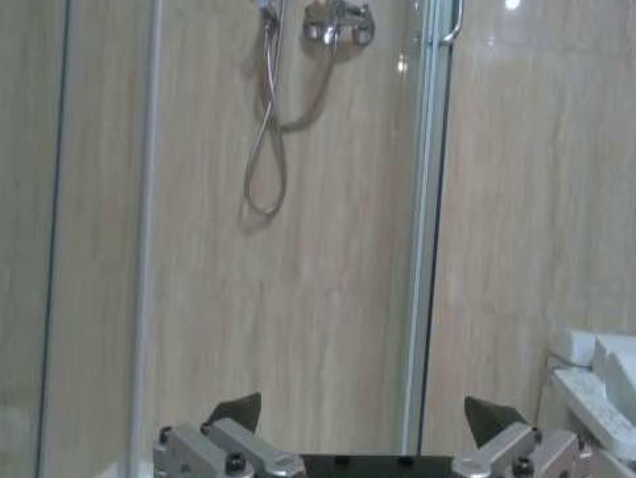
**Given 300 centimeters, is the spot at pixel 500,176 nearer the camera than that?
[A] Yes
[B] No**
A

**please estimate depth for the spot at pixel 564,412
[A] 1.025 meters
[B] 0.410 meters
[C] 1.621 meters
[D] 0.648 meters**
A

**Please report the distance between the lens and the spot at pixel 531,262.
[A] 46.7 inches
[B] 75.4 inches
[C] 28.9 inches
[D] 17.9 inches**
A

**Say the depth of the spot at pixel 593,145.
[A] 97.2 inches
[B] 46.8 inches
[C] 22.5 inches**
B

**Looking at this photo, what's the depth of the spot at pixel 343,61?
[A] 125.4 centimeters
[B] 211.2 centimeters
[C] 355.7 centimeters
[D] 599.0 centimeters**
A

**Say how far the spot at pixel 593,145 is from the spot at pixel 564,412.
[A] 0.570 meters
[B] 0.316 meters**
A

